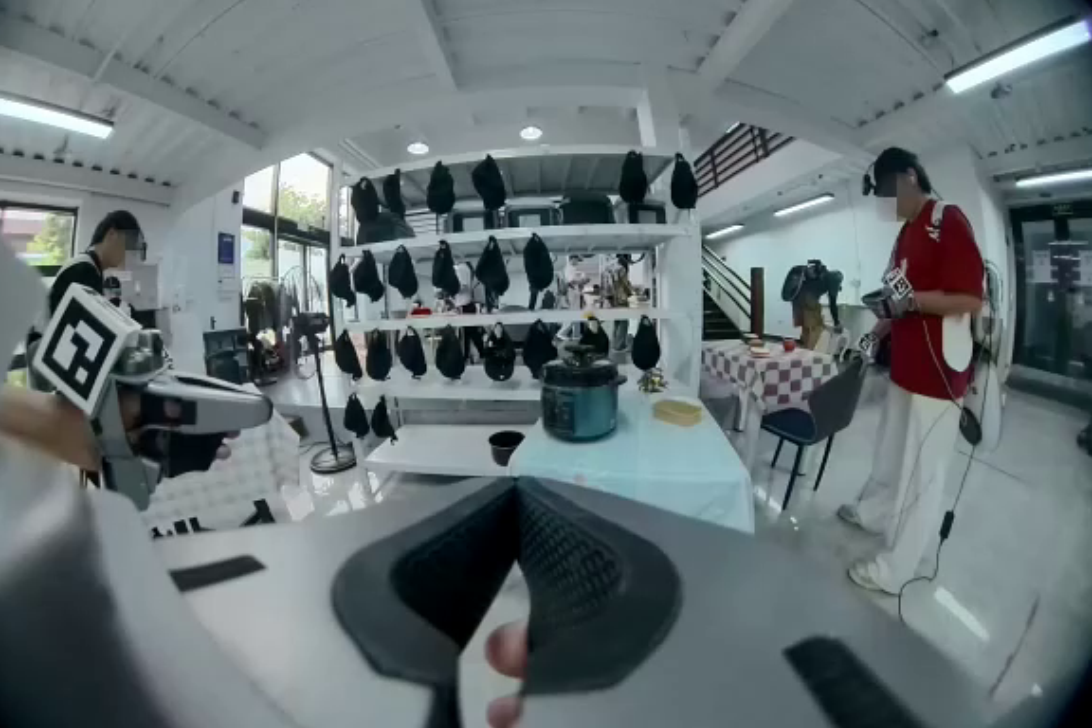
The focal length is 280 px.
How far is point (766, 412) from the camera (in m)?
1.19
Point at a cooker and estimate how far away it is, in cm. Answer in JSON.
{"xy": [581, 399], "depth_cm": 80.3}
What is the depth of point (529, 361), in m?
1.36
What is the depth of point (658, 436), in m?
0.82
